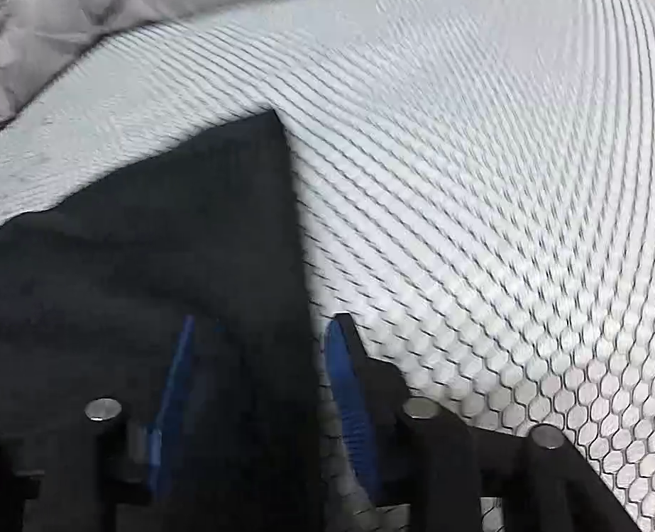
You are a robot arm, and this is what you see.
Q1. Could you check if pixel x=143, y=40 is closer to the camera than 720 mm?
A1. yes

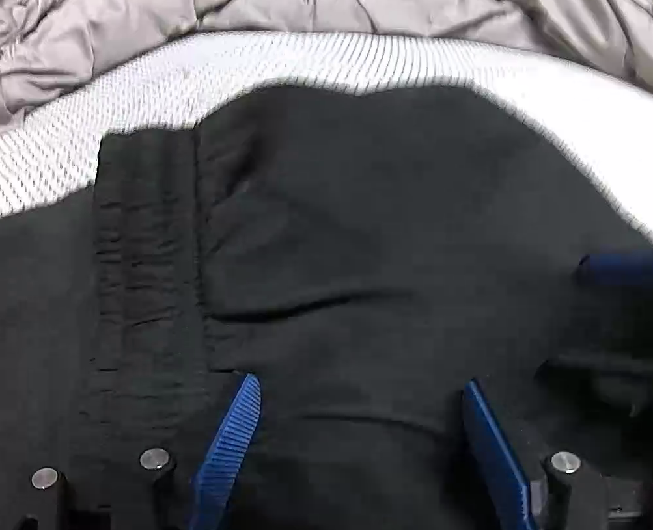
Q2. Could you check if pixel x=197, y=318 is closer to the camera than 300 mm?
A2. yes

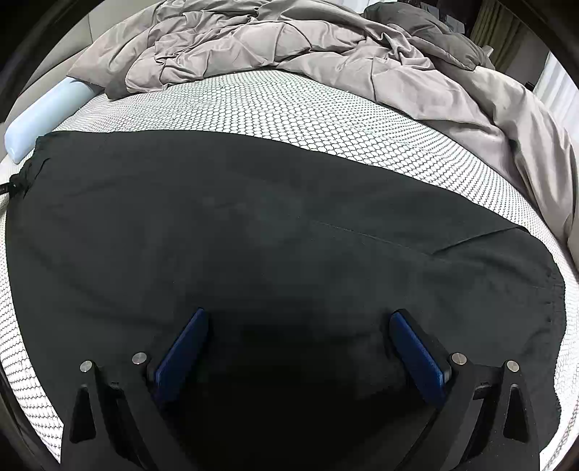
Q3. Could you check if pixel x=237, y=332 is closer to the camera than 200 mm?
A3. yes

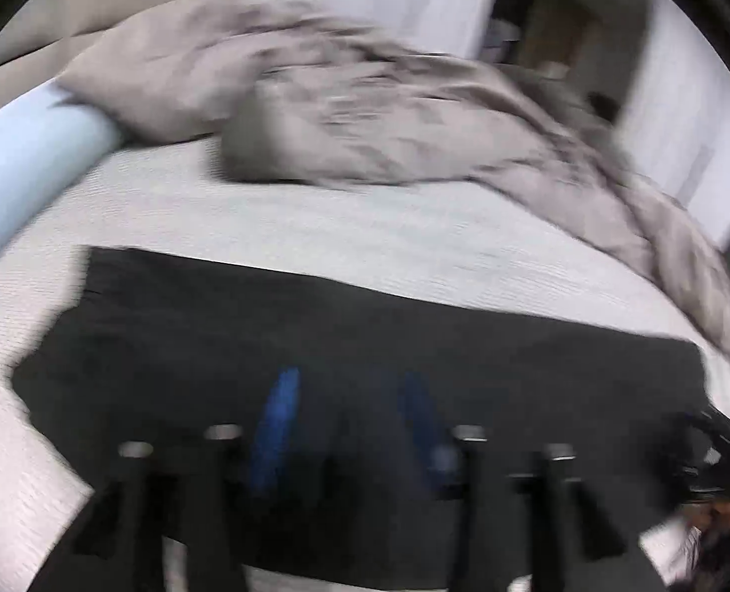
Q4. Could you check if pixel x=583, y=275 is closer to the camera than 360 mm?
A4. no

